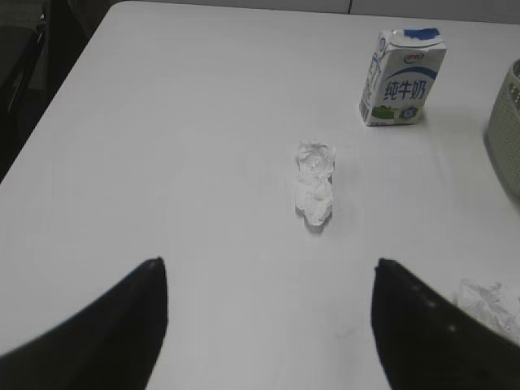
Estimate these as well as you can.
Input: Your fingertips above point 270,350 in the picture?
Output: yes
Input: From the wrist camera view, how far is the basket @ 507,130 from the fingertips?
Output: ~0.396m
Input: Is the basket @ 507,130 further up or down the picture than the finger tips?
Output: up
